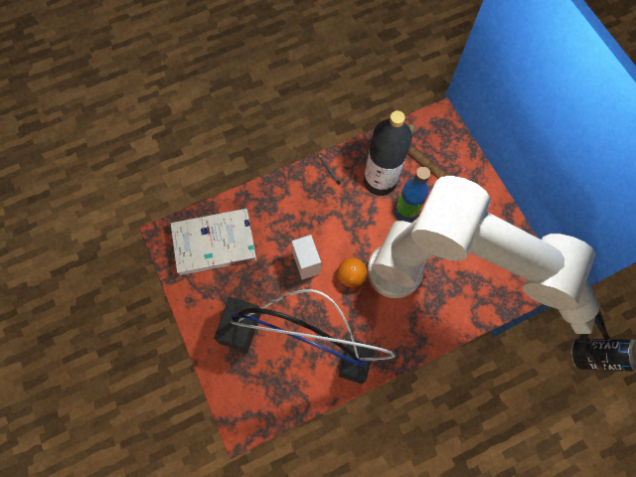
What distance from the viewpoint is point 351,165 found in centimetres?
148.1

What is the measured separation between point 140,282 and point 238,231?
795mm

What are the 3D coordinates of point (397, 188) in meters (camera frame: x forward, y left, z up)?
(1.460, -0.209, 0.131)

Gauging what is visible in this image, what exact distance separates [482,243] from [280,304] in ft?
1.814

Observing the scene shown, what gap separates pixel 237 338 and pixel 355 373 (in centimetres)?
27.2

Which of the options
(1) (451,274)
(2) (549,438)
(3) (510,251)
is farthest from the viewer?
(2) (549,438)

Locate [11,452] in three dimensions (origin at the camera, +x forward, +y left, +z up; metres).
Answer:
(1.823, 1.016, -0.709)

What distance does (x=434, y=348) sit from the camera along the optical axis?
1.325m

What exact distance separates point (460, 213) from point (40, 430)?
163.4cm

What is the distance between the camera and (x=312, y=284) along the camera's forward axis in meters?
1.372

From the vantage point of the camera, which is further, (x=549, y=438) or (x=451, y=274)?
(x=549, y=438)

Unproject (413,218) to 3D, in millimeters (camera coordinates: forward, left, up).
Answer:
(1401, -240, 51)

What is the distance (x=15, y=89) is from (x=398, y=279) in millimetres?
1912

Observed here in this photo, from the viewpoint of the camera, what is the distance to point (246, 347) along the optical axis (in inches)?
50.24

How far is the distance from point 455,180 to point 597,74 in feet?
1.072

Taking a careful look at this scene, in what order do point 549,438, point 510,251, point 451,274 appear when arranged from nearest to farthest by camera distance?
point 510,251 < point 451,274 < point 549,438

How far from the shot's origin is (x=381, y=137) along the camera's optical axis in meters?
1.223

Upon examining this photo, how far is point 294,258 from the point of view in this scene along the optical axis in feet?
4.566

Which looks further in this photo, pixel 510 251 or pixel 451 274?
pixel 451 274

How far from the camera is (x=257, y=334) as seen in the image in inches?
52.34

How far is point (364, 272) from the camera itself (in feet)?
4.351

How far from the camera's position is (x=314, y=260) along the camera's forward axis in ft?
4.228
